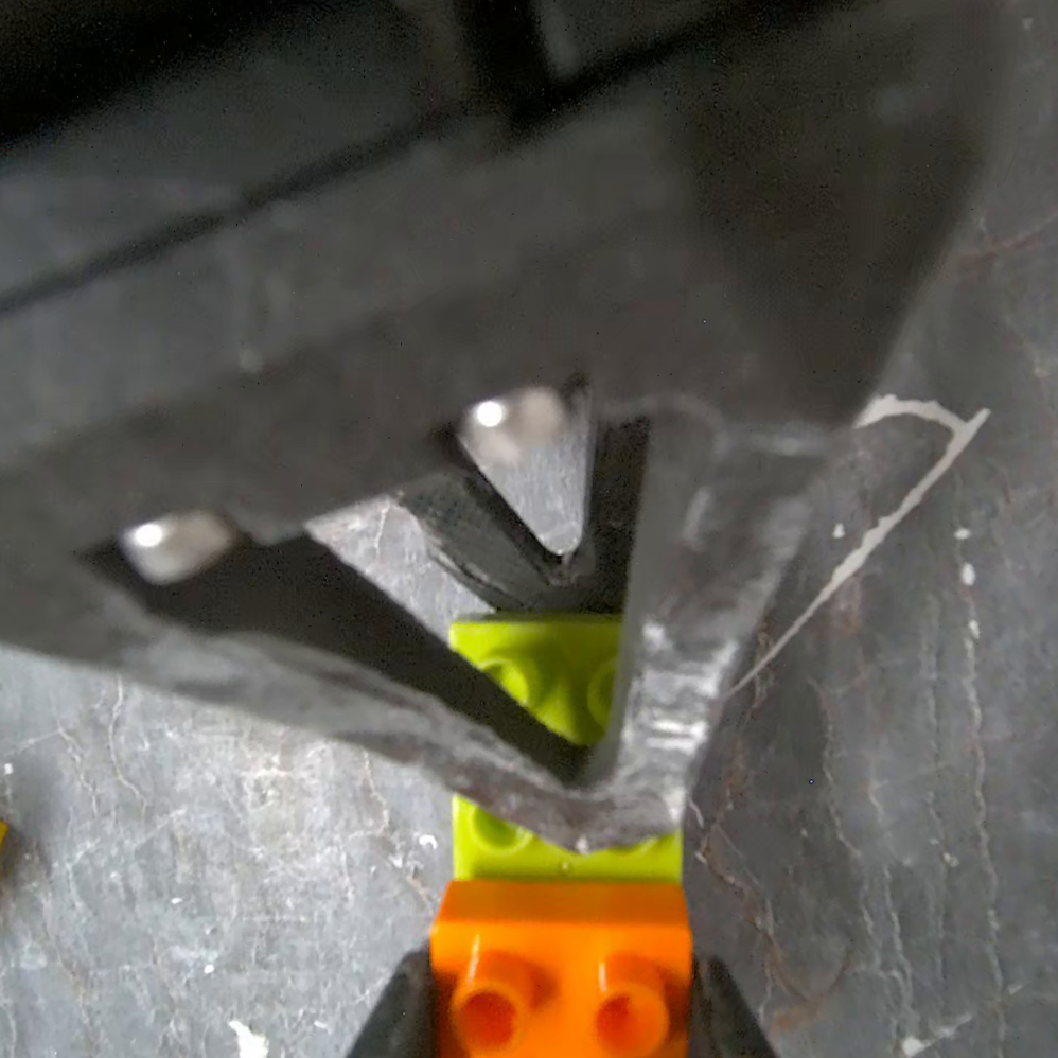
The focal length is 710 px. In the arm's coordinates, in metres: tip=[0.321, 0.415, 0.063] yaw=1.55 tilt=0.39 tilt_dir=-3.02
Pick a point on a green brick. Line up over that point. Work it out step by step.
Green brick: pixel (501, 852)
Going straight down, the gripper lands at: (579, 990)
Offset right in the picture ≈ -0.009 m
Offset up in the picture ≈ 0.019 m
Picture right, in the arm's axes = (cos(yaw), sin(yaw)) = (cos(1.55), sin(1.55)) = (0.021, 1.000)
Picture up, in the arm's axes = (-sin(yaw), cos(yaw)) = (-1.000, 0.021)
Move = offset right × picture right + offset up × picture up = -0.009 × (0.021, 1.000) + 0.019 × (-1.000, 0.021) = (-0.019, -0.009) m
New position = tip + move = (0.321, 0.415) + (-0.019, -0.009) = (0.302, 0.406) m
Distance to move = √((-0.019)² + (-0.009)²) = 0.021 m
Lined up to begin with (within 0.02 m)? 0.021 ≥ 0.02, so no
